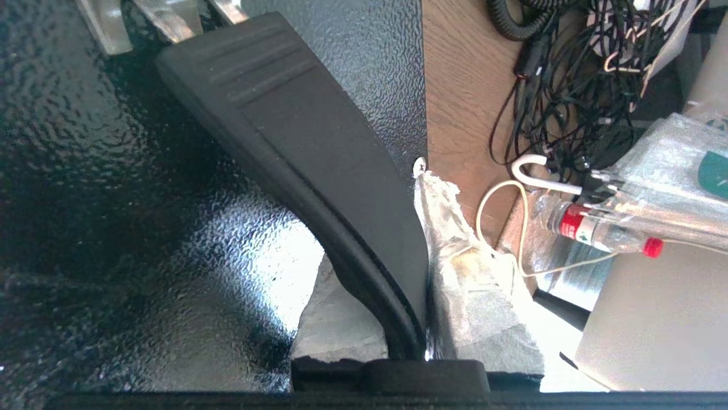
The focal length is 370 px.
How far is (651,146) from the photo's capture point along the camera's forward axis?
18.62 inches

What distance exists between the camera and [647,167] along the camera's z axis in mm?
477

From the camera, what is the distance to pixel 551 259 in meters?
0.789

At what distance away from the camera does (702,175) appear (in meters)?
0.461

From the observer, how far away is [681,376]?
0.575 metres

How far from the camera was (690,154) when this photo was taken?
18.16 inches

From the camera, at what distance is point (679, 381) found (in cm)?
57.7

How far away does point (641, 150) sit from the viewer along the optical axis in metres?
0.478

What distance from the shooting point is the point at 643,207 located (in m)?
0.488
